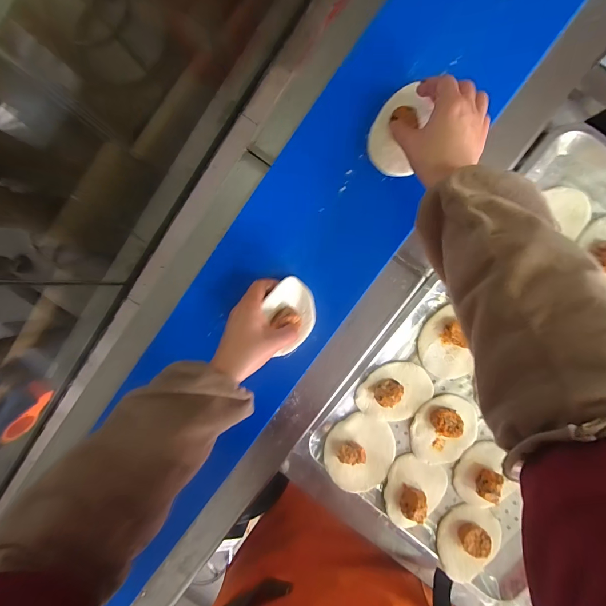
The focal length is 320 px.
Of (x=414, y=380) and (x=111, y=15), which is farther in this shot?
(x=111, y=15)

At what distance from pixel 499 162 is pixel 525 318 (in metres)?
0.268

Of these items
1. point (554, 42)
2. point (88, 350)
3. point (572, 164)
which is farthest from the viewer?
point (88, 350)

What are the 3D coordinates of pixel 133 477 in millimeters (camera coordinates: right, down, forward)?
(-142, 146, 268)

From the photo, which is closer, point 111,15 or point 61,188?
point 111,15

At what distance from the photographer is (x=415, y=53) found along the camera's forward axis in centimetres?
39.4

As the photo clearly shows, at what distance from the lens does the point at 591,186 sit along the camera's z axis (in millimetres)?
423

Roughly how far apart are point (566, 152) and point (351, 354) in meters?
0.385

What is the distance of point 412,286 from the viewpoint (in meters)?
0.414

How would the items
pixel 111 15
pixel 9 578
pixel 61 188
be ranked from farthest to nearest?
pixel 61 188, pixel 111 15, pixel 9 578

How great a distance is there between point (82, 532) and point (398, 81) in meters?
0.559

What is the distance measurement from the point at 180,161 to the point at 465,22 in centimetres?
67.0

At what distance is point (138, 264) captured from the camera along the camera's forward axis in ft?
2.809

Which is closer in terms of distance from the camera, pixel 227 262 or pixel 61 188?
pixel 227 262

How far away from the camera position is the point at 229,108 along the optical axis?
81.5 cm

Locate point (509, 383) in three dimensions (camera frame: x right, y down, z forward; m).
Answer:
(0.149, 0.058, 0.230)

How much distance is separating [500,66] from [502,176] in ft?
0.688

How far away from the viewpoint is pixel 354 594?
0.392m

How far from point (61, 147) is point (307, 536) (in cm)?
164.2

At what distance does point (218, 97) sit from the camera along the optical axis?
0.815 metres

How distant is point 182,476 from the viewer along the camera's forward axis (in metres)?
0.294

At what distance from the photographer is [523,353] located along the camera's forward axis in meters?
0.222

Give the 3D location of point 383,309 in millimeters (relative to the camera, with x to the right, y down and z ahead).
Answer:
(106, 8, 422)
